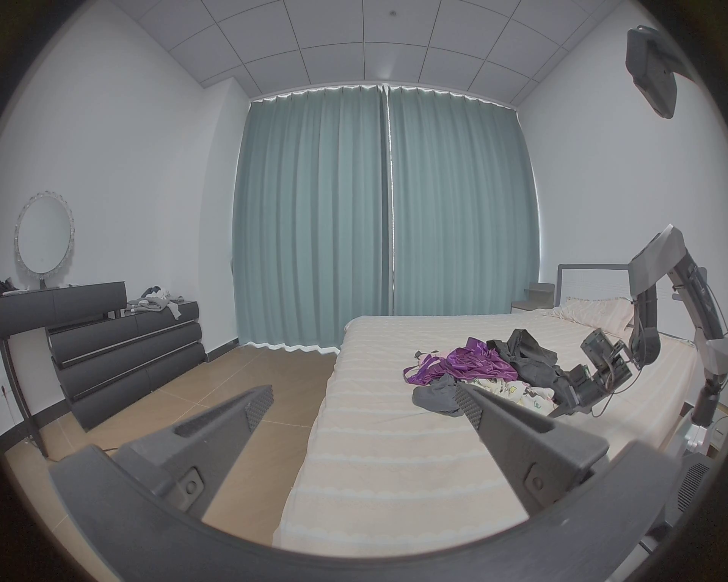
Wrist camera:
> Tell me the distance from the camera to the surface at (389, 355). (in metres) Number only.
0.78
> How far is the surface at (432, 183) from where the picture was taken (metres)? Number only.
1.66
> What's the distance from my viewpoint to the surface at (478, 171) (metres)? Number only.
1.63
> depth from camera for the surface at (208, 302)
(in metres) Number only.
1.46
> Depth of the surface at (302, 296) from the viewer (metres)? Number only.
1.83
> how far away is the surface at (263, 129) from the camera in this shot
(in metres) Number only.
1.63
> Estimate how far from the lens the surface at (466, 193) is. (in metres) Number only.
1.66
